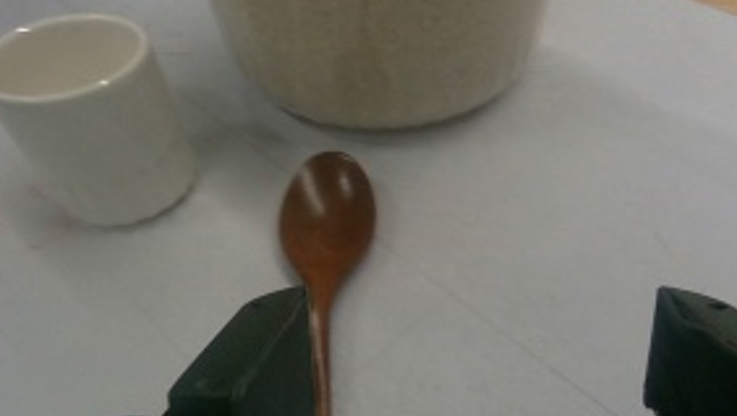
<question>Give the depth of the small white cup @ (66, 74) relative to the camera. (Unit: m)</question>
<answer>0.245 meters</answer>
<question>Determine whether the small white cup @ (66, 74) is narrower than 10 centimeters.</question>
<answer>yes</answer>
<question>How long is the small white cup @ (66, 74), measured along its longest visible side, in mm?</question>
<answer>86 millimeters</answer>
